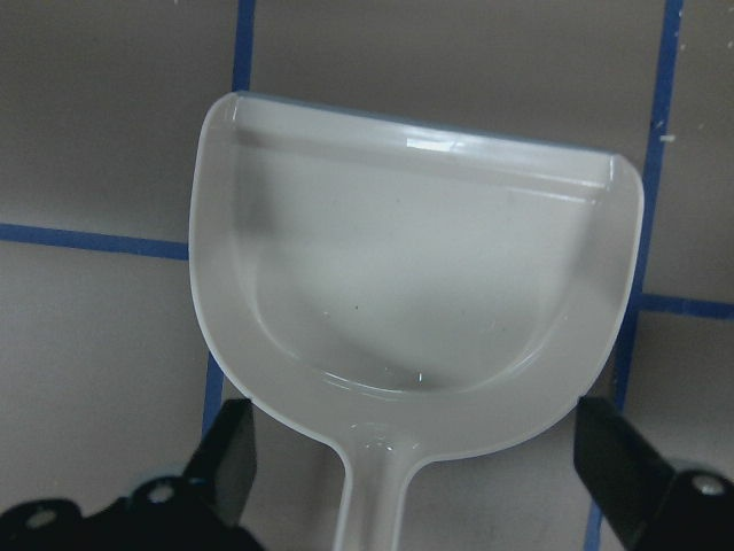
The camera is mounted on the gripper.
Depth to the surface at (x=405, y=327), please.
(a) 309 millimetres
(b) 674 millimetres

(a)

does the surface at (x=418, y=146) sit further than 600 millimetres away from the lens
(a) Yes
(b) No

(b)

Check whether the distance from the camera to the surface at (x=228, y=324) exceeds 500 millimetres.
(a) No
(b) Yes

(a)

